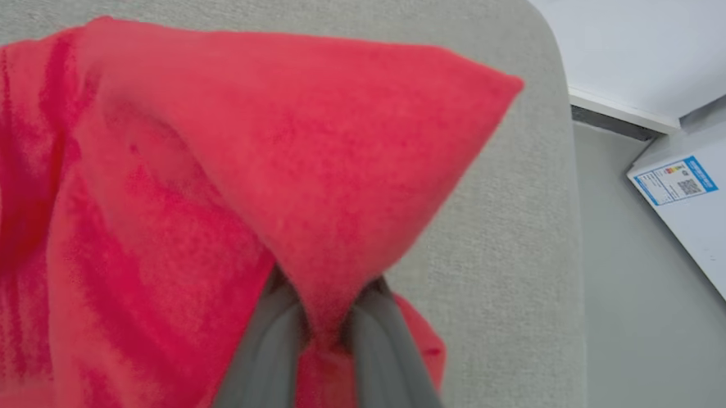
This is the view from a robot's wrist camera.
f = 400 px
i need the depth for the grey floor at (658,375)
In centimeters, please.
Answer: 72.4 cm
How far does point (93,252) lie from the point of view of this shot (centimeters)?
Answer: 15.1 cm
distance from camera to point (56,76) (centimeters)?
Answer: 16.8 cm
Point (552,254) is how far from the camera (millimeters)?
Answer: 265 mm
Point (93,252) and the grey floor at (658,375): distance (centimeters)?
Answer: 88.9 cm
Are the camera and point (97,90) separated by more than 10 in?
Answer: No
